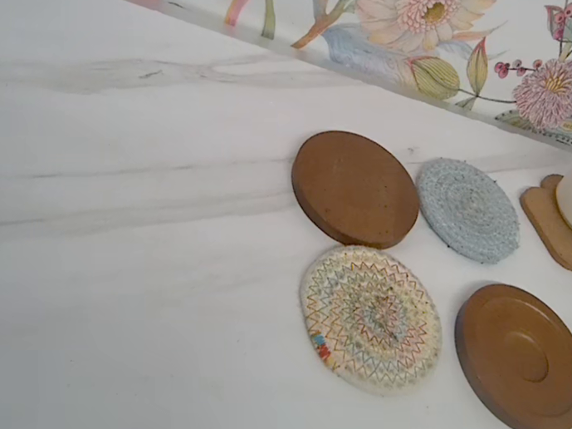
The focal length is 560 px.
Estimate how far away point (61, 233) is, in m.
0.335
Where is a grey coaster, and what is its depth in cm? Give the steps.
Location: (470, 215)
Edge pixels: (424, 164), (509, 254)
Size in pixels = √((509 - 424)² + (254 - 164)²) = 124 px
Real size ≈ 10.4 cm
Distance from the camera = focal length × real size / size in pixels = 560 × 10.4 / 124 = 47.0 cm
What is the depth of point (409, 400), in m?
0.361
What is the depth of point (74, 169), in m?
0.367
